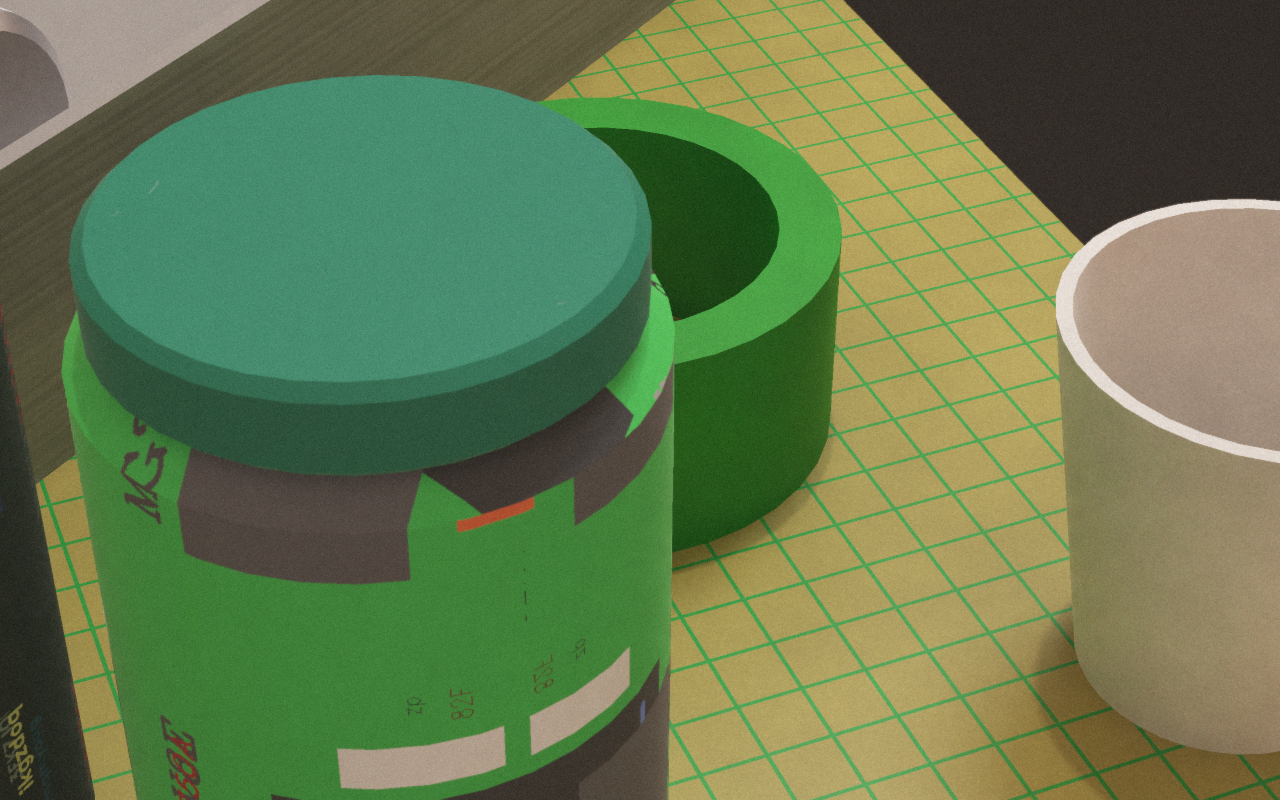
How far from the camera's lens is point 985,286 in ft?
1.896

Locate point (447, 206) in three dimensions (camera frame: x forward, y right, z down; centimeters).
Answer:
(33.5, -2.6, -2.6)

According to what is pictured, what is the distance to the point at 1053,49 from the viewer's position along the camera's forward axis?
3.939 feet

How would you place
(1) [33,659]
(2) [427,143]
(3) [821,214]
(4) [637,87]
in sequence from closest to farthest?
(2) [427,143], (1) [33,659], (3) [821,214], (4) [637,87]

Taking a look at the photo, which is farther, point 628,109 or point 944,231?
point 944,231

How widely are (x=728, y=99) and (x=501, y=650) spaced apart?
1.102 ft

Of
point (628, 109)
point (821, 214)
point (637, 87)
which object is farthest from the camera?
point (637, 87)

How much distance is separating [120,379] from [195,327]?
0.043ft

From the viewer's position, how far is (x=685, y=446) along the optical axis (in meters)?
0.487

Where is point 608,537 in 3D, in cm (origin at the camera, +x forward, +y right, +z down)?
(33.4, -0.4, 1.9)

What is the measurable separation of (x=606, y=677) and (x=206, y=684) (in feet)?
0.183

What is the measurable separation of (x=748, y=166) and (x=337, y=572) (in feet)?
0.767

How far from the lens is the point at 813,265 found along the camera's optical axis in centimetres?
50.0

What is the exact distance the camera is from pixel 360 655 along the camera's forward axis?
32.5 centimetres

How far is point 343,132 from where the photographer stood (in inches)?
13.78

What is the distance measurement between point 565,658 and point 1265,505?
0.135m

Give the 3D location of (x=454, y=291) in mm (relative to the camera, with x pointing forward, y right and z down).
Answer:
(319, -24, -14)

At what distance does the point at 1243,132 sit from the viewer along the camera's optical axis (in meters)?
1.063

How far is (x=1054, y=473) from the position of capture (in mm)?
524

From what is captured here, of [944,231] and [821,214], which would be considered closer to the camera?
[821,214]

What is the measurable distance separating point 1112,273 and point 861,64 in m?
0.215

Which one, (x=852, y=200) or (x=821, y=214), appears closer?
(x=821, y=214)

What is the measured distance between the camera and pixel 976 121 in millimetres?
1294
